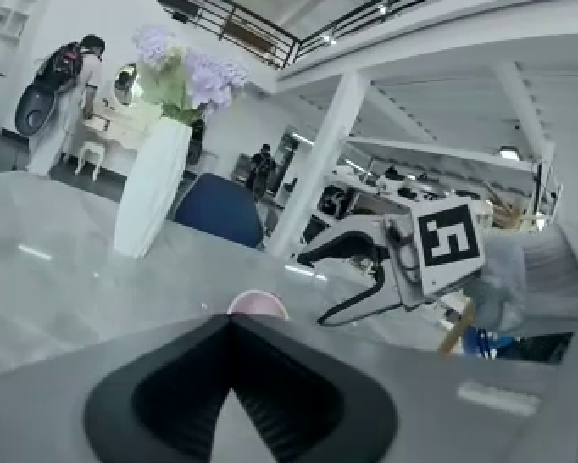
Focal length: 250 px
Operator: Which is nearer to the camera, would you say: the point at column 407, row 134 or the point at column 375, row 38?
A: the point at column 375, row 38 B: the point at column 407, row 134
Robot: A
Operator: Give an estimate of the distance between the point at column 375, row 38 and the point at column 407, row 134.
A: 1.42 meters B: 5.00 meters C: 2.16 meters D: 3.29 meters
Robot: C
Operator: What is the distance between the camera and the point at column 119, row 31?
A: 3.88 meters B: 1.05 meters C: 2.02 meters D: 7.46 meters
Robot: C
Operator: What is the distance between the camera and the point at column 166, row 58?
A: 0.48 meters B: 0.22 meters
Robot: B
